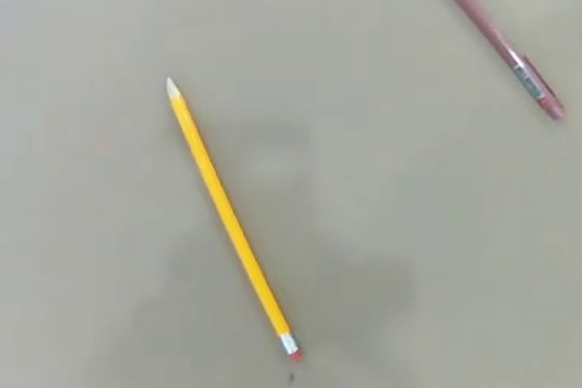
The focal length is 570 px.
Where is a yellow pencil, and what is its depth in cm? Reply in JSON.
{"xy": [186, 122], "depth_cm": 31.1}
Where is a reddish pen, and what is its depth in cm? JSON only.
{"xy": [516, 59], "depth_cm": 33.8}
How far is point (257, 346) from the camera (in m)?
0.345
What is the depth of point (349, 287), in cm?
34.8
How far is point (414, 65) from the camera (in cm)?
33.3
